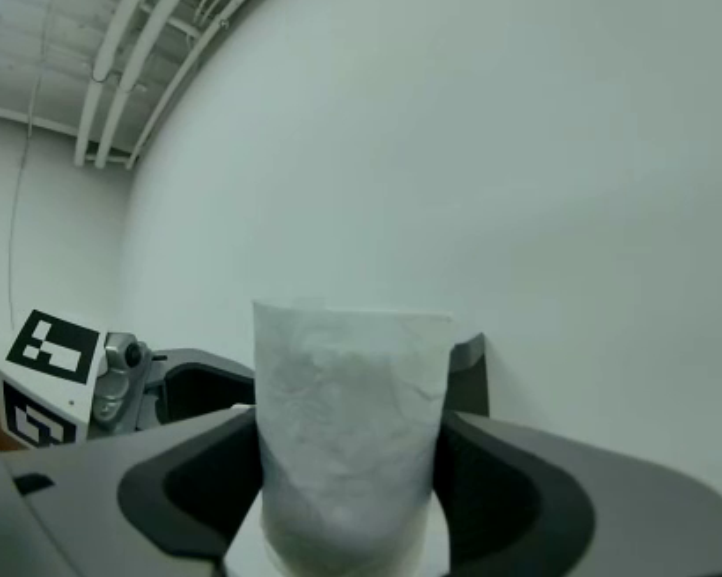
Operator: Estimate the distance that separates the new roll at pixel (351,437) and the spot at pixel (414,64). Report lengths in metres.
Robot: 0.472
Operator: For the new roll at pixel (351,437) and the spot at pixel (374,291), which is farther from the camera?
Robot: spot at pixel (374,291)
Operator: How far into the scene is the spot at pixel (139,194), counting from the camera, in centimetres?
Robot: 132.3
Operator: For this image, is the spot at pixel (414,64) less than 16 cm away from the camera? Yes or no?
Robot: No.
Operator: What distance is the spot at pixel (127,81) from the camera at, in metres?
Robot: 0.900
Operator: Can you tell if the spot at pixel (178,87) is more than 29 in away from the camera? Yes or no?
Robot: Yes.
